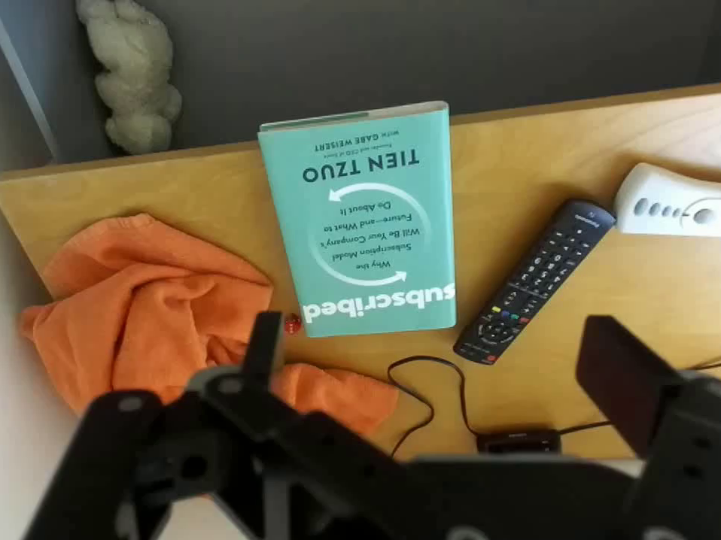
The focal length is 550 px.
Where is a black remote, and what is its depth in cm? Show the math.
Location: (533, 281)
Opposite edges: (515, 268), (550, 298)
Apparent size = sqrt((550 - 515)^2 + (298 - 268)^2) = 46 px
True size: about 4.6 cm
Distance from the camera = focal length * true size / apparent size = 550 * 4.6 / 46 = 55.0 cm
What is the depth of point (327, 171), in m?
0.48
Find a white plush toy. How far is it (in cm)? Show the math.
Location: (134, 75)
Opposite edges: (94, 81), (172, 63)
Apparent size = sqrt((172 - 94)^2 + (81 - 63)^2) = 80 px
True size: about 9.6 cm
Distance from the camera = focal length * true size / apparent size = 550 * 9.6 / 80 = 66.0 cm
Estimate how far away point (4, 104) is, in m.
0.66
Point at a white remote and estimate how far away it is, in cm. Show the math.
Location: (691, 203)
Opposite edges: (696, 237), (699, 180)
Apparent size = sqrt((699 - 696)^2 + (237 - 180)^2) = 57 px
True size: about 5.1 cm
Distance from the camera = focal length * true size / apparent size = 550 * 5.1 / 57 = 49.2 cm
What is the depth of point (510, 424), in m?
0.70
